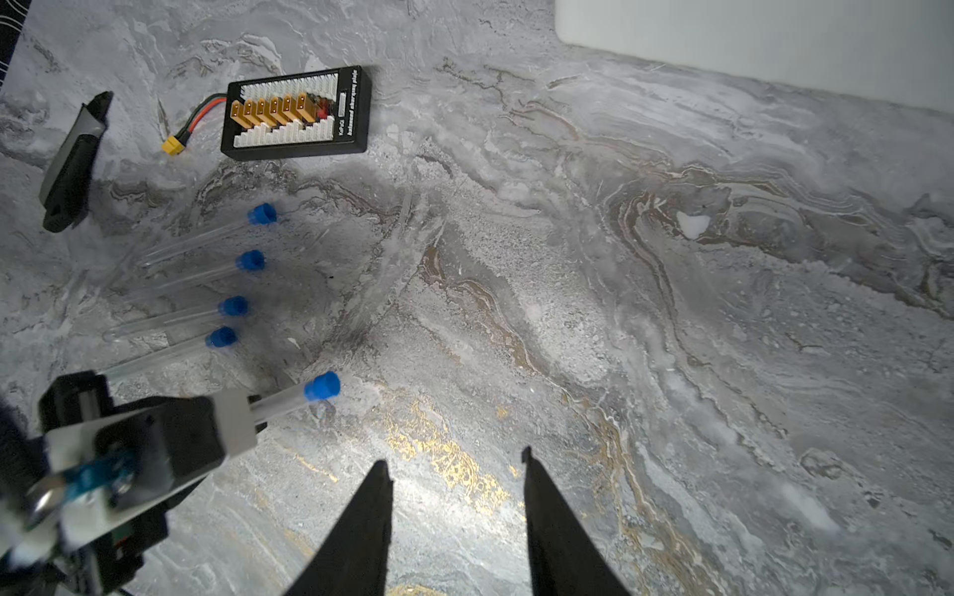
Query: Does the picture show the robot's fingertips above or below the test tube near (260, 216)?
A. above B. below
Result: B
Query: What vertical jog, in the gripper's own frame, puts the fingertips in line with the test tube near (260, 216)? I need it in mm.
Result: up by 9 mm
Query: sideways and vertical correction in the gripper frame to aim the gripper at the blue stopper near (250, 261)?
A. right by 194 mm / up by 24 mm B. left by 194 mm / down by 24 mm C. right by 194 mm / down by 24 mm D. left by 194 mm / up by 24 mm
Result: B
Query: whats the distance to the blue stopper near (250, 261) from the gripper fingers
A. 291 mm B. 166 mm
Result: A
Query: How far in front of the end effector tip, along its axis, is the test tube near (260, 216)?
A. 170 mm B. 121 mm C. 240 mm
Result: C
